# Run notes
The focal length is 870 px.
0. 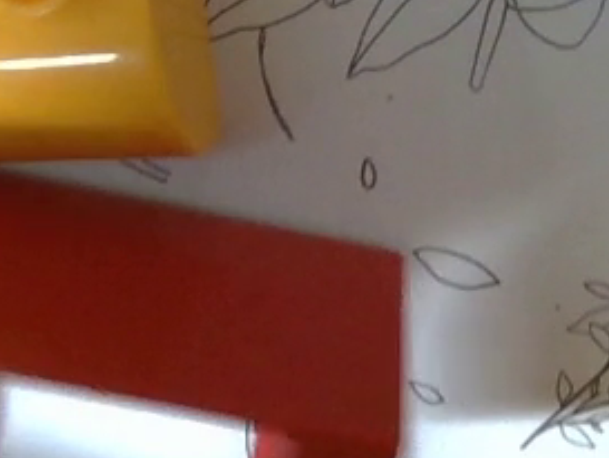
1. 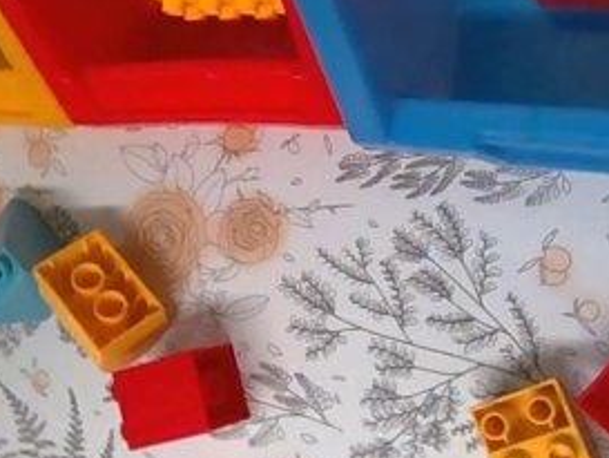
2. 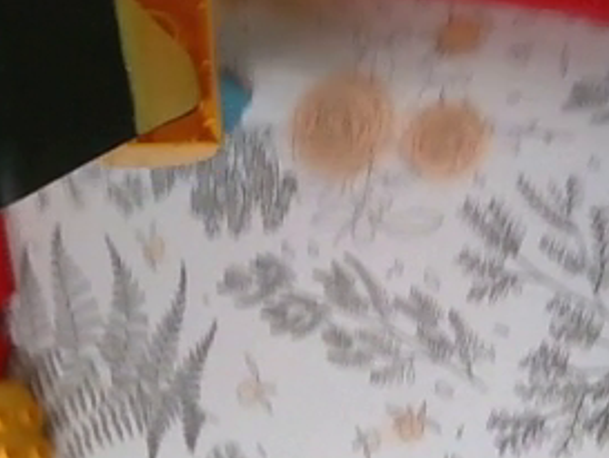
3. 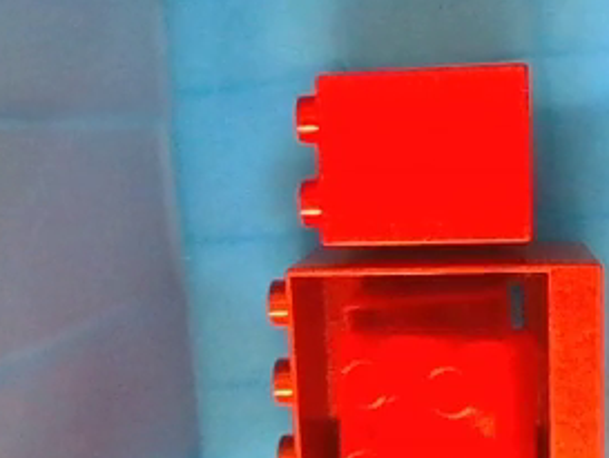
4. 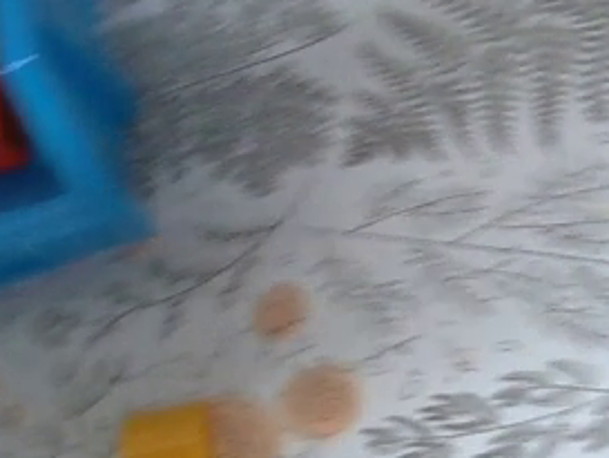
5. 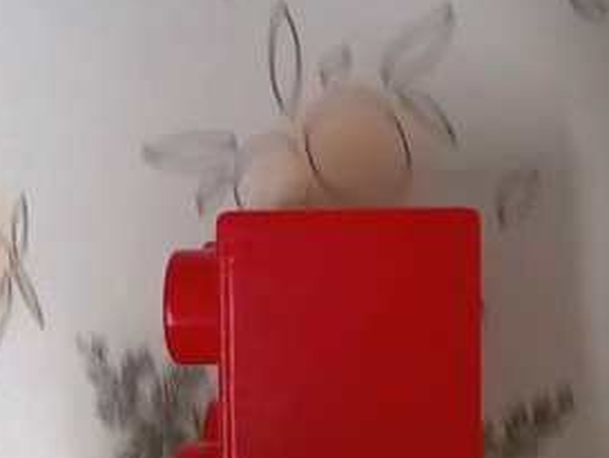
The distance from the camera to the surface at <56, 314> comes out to 3.8 inches.
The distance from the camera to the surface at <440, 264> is 2.4 inches.
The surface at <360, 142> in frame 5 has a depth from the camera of 3.8 inches.
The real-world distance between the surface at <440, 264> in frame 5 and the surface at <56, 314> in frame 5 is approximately 2.1 inches.
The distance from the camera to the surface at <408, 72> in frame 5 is 3.8 inches.
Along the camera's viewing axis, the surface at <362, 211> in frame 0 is 3.8 inches out.
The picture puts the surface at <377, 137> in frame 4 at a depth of 14.0 inches.
